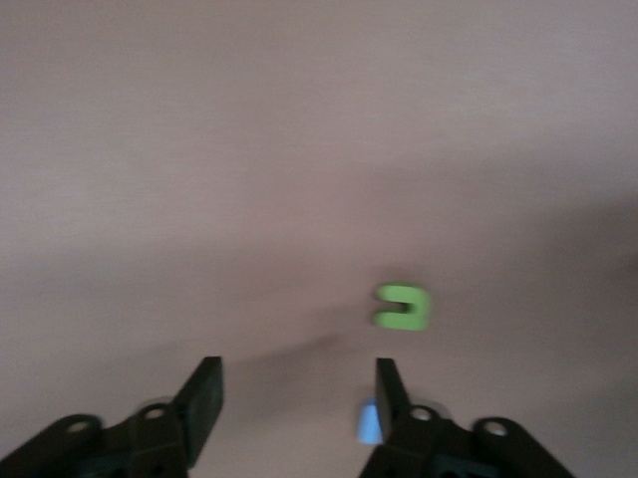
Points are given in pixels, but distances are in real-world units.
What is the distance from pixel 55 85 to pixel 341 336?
19.2 cm

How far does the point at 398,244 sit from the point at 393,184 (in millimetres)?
31

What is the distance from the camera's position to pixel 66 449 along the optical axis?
0.313ft

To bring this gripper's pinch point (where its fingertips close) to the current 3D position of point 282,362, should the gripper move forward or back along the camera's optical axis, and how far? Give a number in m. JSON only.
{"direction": "forward", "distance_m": 0.047}

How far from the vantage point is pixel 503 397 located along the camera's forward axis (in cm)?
21.5

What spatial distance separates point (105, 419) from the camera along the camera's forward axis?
0.708ft

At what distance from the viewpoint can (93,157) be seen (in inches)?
7.61

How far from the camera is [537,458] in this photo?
9.3 cm

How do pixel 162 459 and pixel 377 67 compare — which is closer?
pixel 162 459

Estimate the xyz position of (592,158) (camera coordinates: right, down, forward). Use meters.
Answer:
(0.138, -0.043, 0.195)

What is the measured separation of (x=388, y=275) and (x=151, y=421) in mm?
131

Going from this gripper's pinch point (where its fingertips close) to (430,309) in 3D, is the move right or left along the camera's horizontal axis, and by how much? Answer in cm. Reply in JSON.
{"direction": "right", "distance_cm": 6.8}

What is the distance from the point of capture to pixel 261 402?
21.5 centimetres

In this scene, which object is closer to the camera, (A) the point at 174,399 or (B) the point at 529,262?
(A) the point at 174,399

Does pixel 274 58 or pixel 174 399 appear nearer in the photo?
pixel 174 399

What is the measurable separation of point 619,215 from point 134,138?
25.2cm

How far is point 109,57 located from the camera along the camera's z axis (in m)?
0.186

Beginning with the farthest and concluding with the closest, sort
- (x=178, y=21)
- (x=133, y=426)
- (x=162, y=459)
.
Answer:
(x=178, y=21) > (x=133, y=426) > (x=162, y=459)

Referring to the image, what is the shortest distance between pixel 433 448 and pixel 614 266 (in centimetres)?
17.1

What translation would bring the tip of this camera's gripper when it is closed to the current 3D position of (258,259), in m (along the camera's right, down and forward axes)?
(-0.023, -0.054, 0.038)

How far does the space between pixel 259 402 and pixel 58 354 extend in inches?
4.46

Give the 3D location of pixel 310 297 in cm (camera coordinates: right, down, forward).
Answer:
(-0.6, 2.9, 20.6)

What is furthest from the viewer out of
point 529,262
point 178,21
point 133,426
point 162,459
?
point 529,262

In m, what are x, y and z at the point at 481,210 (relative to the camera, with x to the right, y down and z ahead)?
(0.083, -0.017, 0.199)

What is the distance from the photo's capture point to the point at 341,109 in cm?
19.1

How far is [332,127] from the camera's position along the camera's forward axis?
0.192 metres

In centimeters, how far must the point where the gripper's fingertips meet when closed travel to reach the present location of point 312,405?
5.9
